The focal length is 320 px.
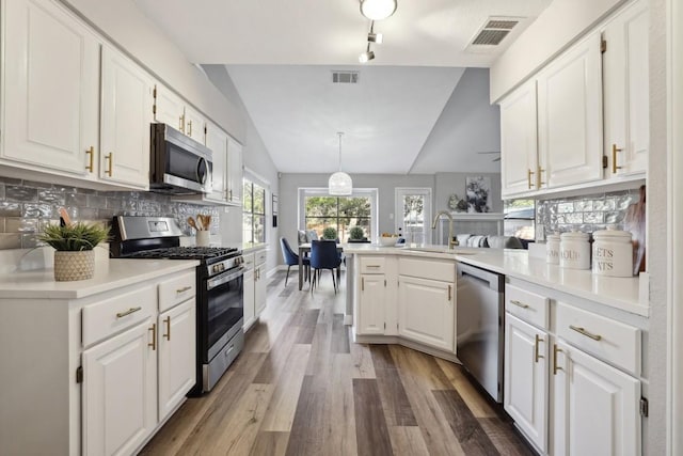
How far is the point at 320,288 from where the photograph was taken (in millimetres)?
5359

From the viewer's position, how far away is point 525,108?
211 cm

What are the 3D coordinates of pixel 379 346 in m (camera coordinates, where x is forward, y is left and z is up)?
(2.83, -0.33, -1.04)

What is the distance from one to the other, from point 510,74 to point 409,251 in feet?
4.92

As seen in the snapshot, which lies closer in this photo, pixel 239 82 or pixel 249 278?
pixel 249 278

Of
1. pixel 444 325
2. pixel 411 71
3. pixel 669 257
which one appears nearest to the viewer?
pixel 669 257

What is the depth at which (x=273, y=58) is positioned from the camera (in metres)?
2.54

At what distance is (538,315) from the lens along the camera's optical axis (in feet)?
4.61

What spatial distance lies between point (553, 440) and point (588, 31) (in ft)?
6.16

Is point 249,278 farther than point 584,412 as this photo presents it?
Yes

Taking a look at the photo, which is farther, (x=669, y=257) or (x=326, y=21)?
(x=326, y=21)

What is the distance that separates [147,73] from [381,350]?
8.61 feet

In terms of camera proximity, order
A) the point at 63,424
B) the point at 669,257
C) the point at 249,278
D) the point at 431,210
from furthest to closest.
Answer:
the point at 431,210 > the point at 249,278 > the point at 63,424 > the point at 669,257

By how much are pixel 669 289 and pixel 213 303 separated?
6.85 ft

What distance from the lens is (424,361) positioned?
251cm

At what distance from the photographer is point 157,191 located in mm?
2473

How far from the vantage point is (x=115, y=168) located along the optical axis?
5.55 ft

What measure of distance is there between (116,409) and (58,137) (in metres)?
1.13

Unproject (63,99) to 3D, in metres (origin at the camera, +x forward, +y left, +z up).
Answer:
(1.37, 1.19, 0.55)

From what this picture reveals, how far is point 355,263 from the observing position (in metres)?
2.96

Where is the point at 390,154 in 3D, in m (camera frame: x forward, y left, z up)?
(6.66, -1.01, 1.53)

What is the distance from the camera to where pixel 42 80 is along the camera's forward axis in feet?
4.17

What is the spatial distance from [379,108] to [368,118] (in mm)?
309
